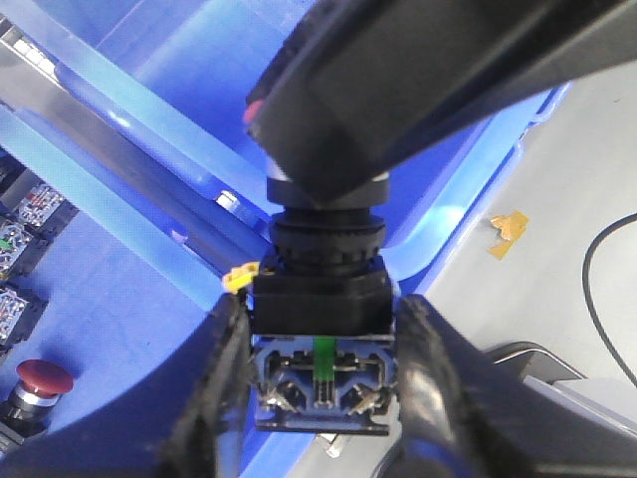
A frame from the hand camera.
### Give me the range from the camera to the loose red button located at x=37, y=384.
32.6cm

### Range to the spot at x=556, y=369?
96.8cm

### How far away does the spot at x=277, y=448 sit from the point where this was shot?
19.9cm

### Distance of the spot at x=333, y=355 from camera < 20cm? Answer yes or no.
Yes

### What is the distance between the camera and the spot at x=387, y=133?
8.7cm

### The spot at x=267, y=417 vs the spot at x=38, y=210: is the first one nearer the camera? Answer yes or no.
Yes

